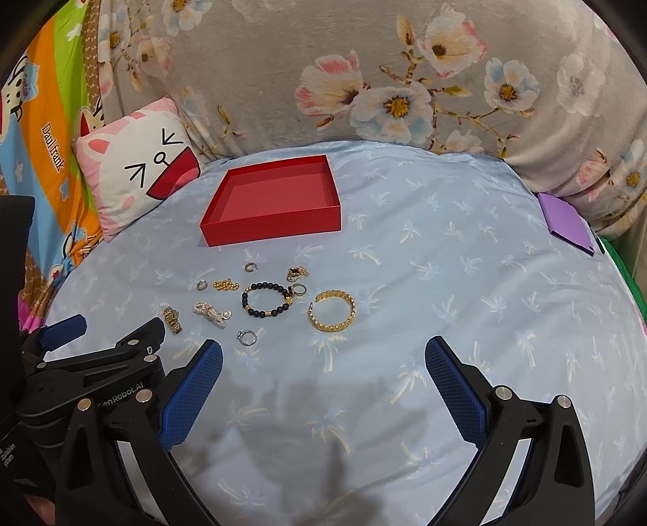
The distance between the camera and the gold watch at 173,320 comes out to 11.6 in.
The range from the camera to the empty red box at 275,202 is 19.7 in.
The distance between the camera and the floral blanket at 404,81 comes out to 17.6 in.
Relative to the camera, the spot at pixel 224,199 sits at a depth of 19.8 in.
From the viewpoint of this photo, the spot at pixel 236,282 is 13.9 in away.
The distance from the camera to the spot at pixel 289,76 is 18.8 in.
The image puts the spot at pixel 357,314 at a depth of 11.8 in.
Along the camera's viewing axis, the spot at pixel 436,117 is 20.3 in out.
